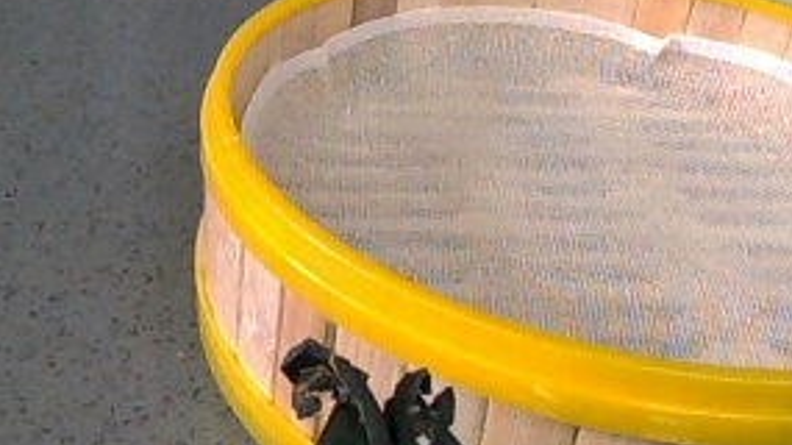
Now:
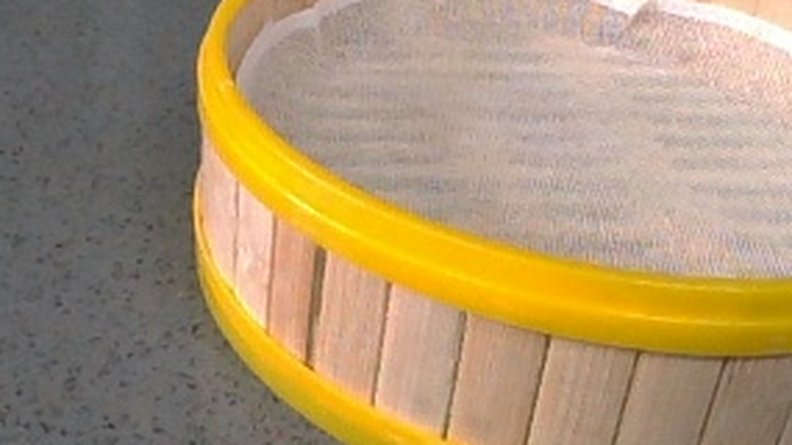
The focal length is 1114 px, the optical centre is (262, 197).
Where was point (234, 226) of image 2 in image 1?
[238, 290]
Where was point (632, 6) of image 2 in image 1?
[654, 46]
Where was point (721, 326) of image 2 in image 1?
[764, 421]
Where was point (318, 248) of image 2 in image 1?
[327, 322]
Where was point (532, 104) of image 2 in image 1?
[550, 150]
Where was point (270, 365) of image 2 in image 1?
[276, 437]
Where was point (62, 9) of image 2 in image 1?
[61, 37]
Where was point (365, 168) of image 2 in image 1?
[376, 221]
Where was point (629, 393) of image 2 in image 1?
out of view
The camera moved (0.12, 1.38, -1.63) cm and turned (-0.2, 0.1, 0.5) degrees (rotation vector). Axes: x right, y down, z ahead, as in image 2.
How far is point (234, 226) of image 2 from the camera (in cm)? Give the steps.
Same point in image 1: (238, 290)
Lens distortion: small
Without the rotation = (238, 290) rotated by (0.2, -0.1, -0.5) degrees = (237, 286)
Disparity in y = 286 - 226 = 60 px
Pixels from centre = 286 - 197 = 89 px
Depth = (focal length * move down - pixels from centre * move ahead) / disparity = (1114 * 1.38 - 89 * (-1.63)) / 60 = (1537.32 - (-145.07)) / 60 = 1682.39 / 60 = 28.0 cm
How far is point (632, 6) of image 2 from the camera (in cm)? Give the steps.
Same point in image 1: (654, 46)
Lens distortion: small
Without the rotation = (654, 46) rotated by (0.2, -0.1, -0.5) degrees = (651, 39)
Disparity in y = 39 - 6 = 33 px
Pixels from centre = 39 - 197 = -158 px
Depth = (focal length * move down - pixels from centre * move ahead) / disparity = (1114 * 1.38 - (-158) * (-1.63)) / 33 = (1537.32 - 257.54) / 33 = 1279.78 / 33 = 38.8 cm
